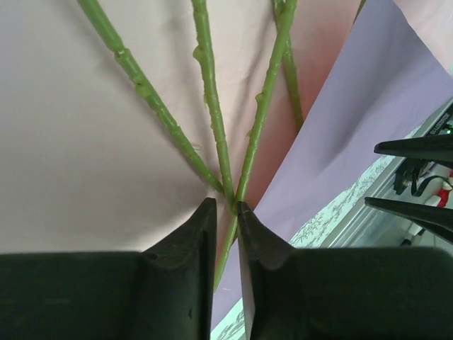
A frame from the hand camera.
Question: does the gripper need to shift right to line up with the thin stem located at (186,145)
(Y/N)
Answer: N

